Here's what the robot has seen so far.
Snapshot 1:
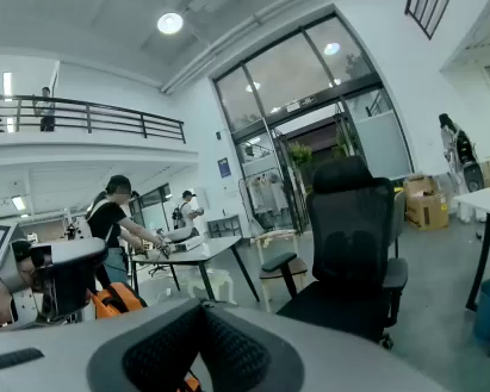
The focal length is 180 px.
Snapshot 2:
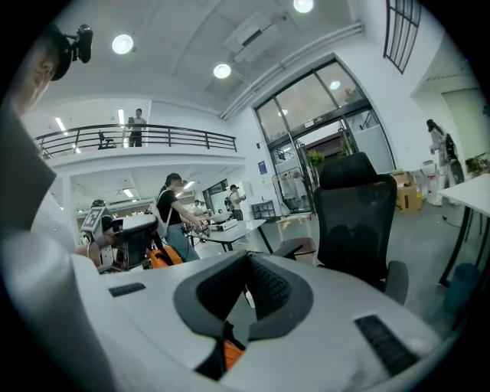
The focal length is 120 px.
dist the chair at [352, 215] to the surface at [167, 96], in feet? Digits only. 18.1
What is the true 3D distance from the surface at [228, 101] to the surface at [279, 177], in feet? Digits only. 13.9
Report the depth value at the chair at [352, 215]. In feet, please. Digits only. 1.7
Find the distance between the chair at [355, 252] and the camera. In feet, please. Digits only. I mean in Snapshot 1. 3.0
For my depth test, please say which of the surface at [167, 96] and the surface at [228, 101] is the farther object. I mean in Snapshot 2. surface at [228, 101]
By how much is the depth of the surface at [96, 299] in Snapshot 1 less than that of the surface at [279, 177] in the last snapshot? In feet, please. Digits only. 11.3
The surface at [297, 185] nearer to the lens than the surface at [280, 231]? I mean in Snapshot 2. No.
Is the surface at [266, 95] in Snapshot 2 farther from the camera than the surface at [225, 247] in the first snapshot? Yes.
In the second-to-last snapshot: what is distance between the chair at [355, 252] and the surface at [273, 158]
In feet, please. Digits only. 11.2
